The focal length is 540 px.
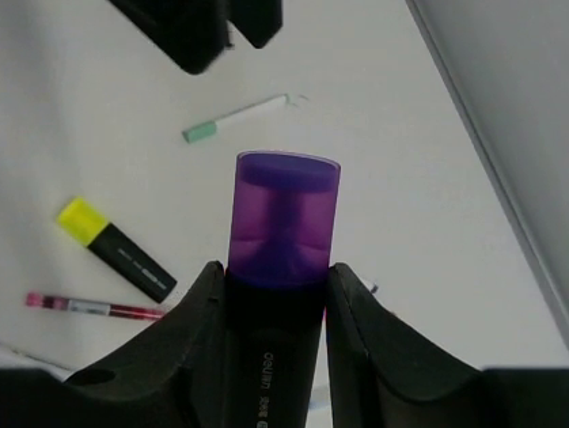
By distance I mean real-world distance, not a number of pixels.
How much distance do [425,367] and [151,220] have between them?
1.306 ft

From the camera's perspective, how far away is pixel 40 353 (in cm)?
38.5

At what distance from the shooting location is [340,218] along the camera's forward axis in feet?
1.760

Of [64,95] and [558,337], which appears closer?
[64,95]

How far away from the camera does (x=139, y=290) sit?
0.429 metres

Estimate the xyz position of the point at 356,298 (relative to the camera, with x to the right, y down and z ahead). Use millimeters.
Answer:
(16, 18, 116)

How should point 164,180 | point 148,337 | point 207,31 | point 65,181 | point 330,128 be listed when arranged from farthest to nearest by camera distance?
point 330,128, point 164,180, point 65,181, point 207,31, point 148,337

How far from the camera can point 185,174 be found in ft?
1.568

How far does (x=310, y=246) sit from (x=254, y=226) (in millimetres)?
15

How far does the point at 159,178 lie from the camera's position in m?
0.466

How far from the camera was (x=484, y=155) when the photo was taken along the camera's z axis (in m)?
0.677

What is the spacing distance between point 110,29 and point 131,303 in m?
0.256

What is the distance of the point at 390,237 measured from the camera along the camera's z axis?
21.92 inches

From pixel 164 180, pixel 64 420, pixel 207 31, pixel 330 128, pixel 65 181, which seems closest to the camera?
pixel 64 420

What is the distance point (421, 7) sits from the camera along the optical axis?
0.728 metres

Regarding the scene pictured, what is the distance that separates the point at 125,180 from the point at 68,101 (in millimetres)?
84

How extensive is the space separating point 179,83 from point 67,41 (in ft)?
0.343

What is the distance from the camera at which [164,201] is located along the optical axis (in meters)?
0.462

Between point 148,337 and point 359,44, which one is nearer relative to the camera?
point 148,337

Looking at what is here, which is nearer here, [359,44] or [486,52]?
[359,44]

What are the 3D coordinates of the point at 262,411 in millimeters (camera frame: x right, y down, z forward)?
(-6, 55, 150)

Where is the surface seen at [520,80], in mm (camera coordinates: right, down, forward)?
(297, -168, 662)

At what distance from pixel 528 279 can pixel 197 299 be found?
1.971 feet
